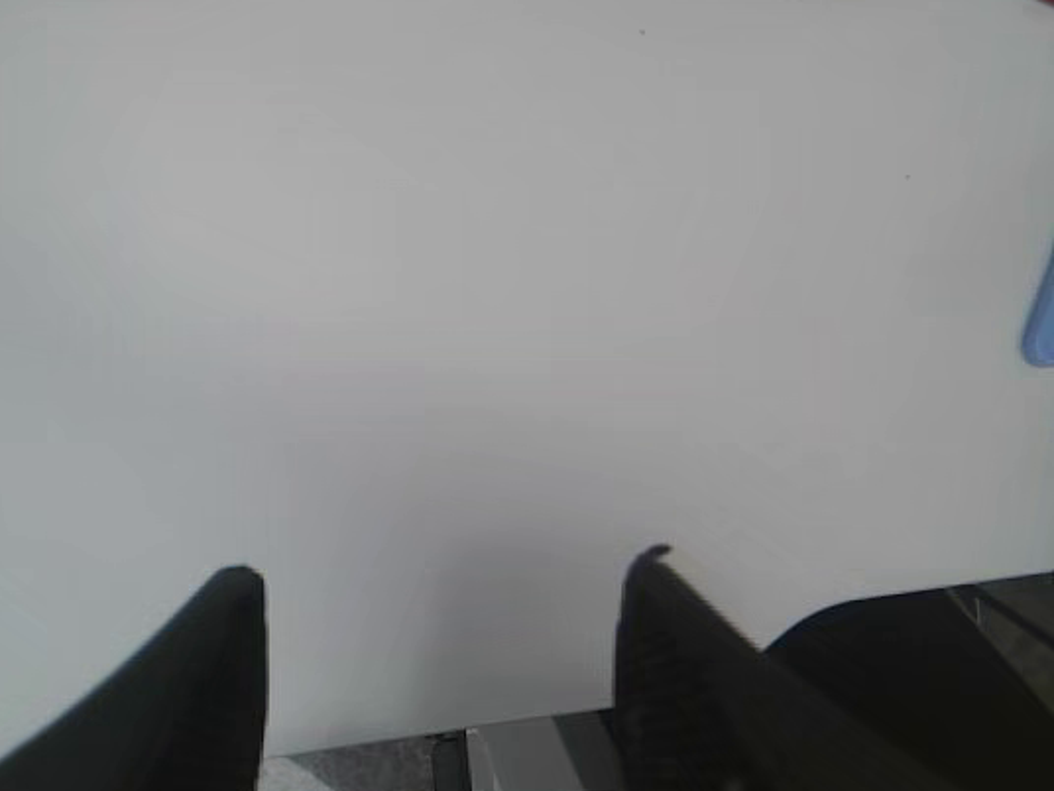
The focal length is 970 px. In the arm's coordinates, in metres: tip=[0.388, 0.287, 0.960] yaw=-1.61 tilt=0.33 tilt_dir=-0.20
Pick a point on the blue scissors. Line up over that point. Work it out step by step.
Blue scissors: pixel (1039, 315)
Where the gripper would land: (399, 450)
Offset right in the image ≈ 0.213 m
Offset up in the image ≈ 0.047 m
Image right, in the arm's axes = (cos(yaw), sin(yaw)) = (cos(-1.61), sin(-1.61)) = (-0.039, -0.999)
Image up, in the arm's axes = (-sin(yaw), cos(yaw)) = (0.999, -0.039)
Move = offset right · image right + offset up · image up = 0.213 · (-0.039, -0.999) + 0.047 · (0.999, -0.039) = (0.039, -0.215) m
Goal = tip + move = (0.388, 0.287) + (0.039, -0.215) = (0.427, 0.072) m
Length of the move = √(0.039² + (-0.215)²) = 0.219 m
Lined up to begin with (within 0.02 m)? 0.219 ≥ 0.02, so no
